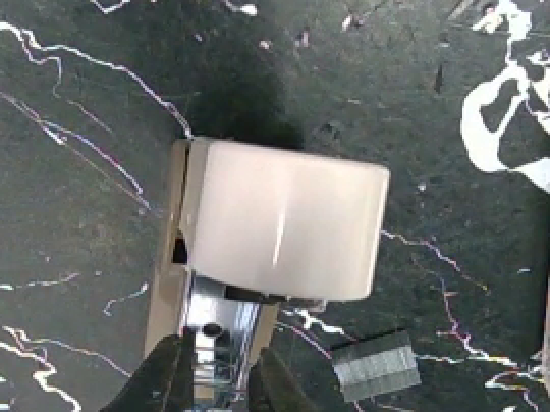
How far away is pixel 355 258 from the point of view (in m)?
0.105

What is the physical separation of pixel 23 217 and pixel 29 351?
3.7 cm

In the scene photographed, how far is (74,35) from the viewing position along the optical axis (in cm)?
14.5

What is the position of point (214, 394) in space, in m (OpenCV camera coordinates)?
(-0.013, 0.039, 0.164)

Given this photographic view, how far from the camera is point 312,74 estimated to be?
0.499 feet

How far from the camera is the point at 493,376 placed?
0.197 m

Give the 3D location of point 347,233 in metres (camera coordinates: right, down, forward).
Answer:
(0.009, 0.004, 0.104)

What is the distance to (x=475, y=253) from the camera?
6.95 inches

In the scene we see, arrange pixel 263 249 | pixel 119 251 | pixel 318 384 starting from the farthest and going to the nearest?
1. pixel 318 384
2. pixel 119 251
3. pixel 263 249

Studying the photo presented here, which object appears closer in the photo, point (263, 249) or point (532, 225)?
point (263, 249)

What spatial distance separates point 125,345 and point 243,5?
0.084 meters

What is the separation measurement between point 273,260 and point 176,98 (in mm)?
57

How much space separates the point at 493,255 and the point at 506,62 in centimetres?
4.5

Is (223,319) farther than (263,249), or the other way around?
(223,319)

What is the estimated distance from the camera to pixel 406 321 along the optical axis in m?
0.186

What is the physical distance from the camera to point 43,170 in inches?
6.23

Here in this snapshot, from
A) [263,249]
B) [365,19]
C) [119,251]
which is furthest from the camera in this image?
[119,251]

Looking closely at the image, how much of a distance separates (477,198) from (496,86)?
0.082 ft

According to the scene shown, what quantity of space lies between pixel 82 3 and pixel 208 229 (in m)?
0.057

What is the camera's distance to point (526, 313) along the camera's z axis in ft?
0.611

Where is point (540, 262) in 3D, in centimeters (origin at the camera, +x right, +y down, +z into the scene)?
(5.8, 1.3, 17.9)

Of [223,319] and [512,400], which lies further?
[512,400]

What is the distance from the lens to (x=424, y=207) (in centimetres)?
16.9
